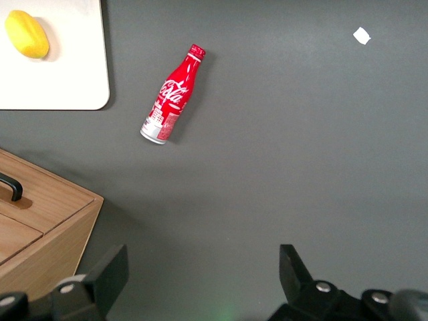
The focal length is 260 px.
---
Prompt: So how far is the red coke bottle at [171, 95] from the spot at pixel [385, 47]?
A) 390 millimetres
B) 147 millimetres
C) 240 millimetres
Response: A

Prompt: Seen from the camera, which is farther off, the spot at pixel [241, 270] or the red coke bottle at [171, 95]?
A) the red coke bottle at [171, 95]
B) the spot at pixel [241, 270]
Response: B

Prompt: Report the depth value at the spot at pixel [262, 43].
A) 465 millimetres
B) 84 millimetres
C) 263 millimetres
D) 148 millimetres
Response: A

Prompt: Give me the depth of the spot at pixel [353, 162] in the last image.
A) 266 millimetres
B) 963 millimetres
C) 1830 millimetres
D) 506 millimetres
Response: D

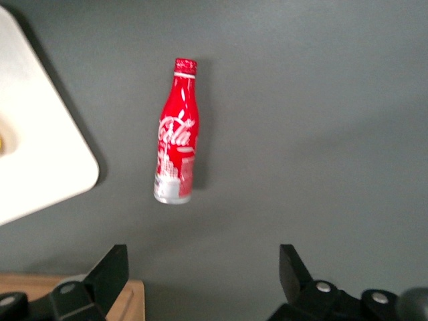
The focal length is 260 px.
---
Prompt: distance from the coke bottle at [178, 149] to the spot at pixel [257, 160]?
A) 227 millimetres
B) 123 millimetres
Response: B

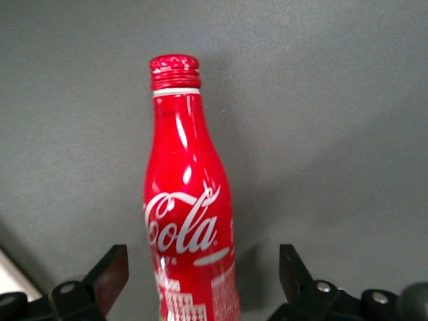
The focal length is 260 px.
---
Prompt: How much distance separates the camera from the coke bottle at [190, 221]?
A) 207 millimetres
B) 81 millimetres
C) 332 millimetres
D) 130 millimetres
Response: D

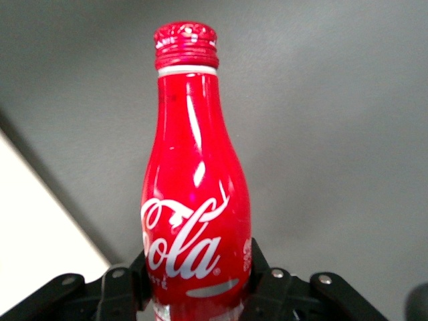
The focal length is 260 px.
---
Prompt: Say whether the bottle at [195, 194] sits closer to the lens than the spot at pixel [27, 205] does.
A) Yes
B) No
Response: A

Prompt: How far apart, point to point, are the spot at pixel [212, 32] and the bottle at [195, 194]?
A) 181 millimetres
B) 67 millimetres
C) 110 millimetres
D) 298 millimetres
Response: B

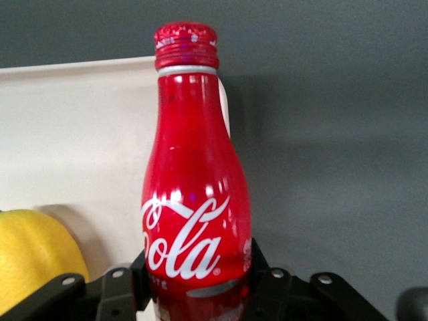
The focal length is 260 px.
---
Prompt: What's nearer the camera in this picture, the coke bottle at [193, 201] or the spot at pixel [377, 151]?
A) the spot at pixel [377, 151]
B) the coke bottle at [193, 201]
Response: B

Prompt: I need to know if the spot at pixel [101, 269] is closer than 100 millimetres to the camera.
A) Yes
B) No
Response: B

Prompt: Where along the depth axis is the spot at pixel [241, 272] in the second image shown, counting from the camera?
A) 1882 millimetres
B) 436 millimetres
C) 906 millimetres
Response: B

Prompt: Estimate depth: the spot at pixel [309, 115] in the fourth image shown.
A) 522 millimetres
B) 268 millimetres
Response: B

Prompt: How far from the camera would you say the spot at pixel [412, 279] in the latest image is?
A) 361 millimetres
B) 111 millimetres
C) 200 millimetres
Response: C

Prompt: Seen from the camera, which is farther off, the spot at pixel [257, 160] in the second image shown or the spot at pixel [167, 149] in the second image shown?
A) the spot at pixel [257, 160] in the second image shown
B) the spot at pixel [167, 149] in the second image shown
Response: A

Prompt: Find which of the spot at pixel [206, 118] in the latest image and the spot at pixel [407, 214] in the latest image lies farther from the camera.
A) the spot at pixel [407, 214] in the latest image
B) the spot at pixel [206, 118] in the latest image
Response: A

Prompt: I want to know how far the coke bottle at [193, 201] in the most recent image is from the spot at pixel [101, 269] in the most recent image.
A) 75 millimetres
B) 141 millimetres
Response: B

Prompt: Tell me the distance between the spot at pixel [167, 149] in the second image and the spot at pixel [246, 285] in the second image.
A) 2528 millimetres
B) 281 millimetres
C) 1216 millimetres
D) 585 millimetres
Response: B

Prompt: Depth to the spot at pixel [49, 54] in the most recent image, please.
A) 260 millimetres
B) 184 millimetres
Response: B

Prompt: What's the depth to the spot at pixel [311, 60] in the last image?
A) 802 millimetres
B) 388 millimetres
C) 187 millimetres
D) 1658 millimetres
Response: C

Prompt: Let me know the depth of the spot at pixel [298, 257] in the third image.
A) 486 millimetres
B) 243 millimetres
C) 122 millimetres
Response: C

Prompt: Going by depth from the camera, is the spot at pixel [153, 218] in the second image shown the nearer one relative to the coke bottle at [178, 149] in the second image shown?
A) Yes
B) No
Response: B

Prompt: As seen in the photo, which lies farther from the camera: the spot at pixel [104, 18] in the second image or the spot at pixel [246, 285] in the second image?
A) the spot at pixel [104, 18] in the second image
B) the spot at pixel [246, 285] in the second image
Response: B

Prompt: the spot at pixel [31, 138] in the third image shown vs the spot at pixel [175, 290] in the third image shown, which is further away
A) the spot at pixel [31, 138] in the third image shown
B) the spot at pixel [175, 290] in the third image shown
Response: A

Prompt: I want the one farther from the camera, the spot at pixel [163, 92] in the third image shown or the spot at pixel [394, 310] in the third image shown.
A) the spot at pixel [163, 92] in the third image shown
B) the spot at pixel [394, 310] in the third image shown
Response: A

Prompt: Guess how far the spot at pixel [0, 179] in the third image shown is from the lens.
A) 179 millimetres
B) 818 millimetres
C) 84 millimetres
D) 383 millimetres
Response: A

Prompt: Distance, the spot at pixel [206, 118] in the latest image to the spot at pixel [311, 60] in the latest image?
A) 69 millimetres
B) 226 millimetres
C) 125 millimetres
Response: C

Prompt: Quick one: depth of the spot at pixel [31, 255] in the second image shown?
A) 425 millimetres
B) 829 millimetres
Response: A

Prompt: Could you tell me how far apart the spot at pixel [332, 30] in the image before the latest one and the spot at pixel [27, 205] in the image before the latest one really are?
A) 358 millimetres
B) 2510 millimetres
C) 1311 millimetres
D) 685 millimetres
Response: A

